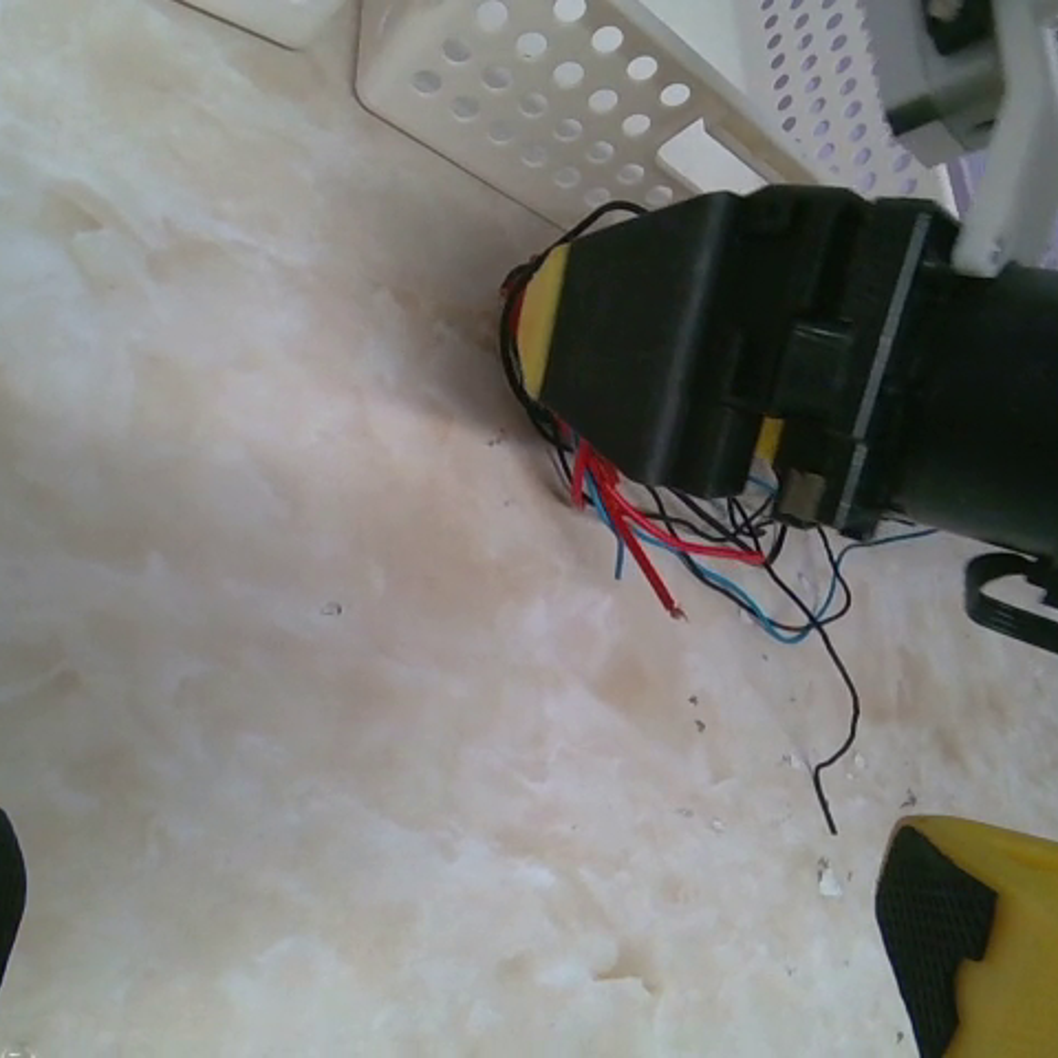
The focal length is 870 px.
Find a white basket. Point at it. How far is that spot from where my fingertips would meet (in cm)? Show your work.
Where the fingertips would meet: at (449, 852), depth ≈ 9.4 cm
White basket: at (556, 100), depth ≈ 26.0 cm
Forward = object depth − fingertip depth = 26.0 − 9.4 = 16.6 cm
Right of the fingertips ≈ 3.4 cm
Down from the fingertips ≈ -16.6 cm
Distance = √(forward² + right² + down²) = √(16.6² + 3.4² + (-16.6)²) = 23.7 cm
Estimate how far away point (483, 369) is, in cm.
27.2
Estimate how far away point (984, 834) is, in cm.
8.3
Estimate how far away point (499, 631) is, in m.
0.244
